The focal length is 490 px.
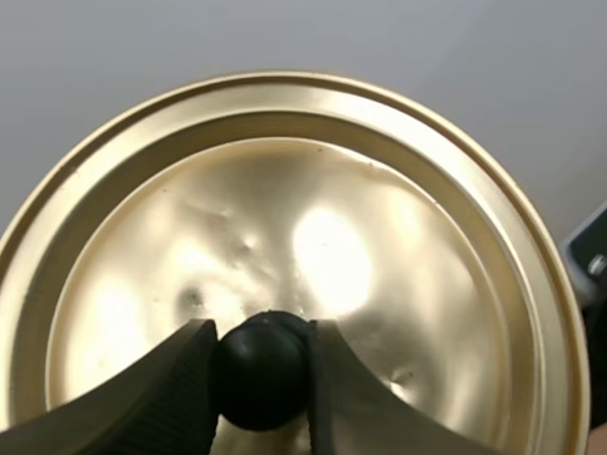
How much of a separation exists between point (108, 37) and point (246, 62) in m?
0.089

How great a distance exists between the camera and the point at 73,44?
0.936 feet

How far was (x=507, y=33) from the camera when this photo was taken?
42.5cm

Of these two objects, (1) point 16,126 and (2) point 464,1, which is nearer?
(1) point 16,126

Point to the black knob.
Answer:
(262, 380)

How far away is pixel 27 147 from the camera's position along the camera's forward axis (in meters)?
0.305

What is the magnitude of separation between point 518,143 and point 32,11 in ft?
1.477

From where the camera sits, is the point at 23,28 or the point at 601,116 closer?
the point at 23,28

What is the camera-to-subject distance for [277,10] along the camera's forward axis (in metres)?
0.325

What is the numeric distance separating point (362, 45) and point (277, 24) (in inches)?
2.89

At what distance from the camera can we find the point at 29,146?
1.000ft

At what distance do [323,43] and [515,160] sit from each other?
0.922 feet

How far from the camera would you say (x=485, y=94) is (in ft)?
1.484

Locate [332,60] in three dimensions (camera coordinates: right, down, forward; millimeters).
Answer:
(22, -125, 364)

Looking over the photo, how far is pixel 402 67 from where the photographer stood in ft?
1.296

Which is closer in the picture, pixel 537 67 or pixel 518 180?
pixel 537 67

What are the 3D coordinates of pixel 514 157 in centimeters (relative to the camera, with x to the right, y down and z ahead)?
(22.8, -7.5, 51.9)

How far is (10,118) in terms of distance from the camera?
29.2 centimetres
